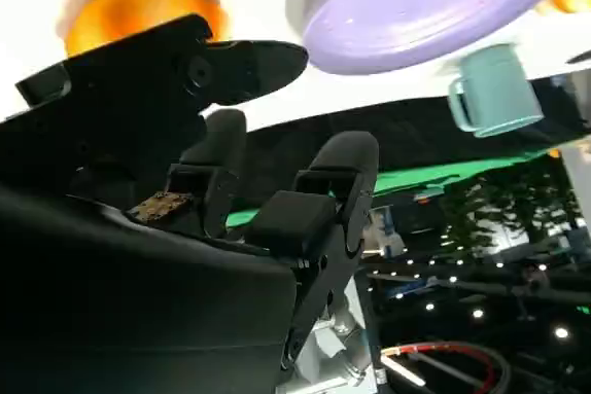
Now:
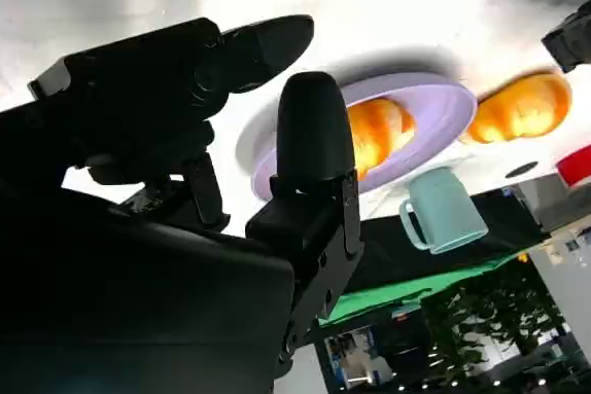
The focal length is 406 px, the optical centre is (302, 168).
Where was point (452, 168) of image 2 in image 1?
[515, 45]
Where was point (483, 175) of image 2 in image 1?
[545, 57]
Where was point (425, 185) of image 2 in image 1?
[480, 64]
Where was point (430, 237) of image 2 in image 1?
[478, 119]
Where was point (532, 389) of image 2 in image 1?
[532, 272]
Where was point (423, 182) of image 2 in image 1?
[478, 60]
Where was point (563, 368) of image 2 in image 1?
[566, 258]
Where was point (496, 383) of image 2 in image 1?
[499, 265]
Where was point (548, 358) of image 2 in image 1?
[553, 248]
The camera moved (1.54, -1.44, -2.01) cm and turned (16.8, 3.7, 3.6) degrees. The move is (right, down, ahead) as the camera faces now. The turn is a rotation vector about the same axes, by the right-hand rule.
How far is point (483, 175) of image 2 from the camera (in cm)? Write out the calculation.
Match in image 1: (545, 57)
Lens distortion: small
Corrected for the turn = (545, 57) rotated by (-16.8, -3.7, -3.6) degrees = (499, 167)
Parallax in x = 499 - 483 = 16 px
Pixels from centre = 499 - 302 = 197 px
Depth = (focal length × move right - pixels from centre × move ahead) / parallax = (406 × 1.54 - 197 × (-2.01)) / 16 = (625.24 - (-395.97)) / 16 = 1021.21 / 16 = 63.8 cm
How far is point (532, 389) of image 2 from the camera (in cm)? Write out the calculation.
Match in image 1: (532, 272)
Lens distortion: small
Corrected for the turn = (532, 272) rotated by (-16.8, -3.7, -3.6) degrees = (534, 390)
Parallax in x = 534 - 532 = 2 px, too small to triangulate
Depth ≈ 380.8 cm
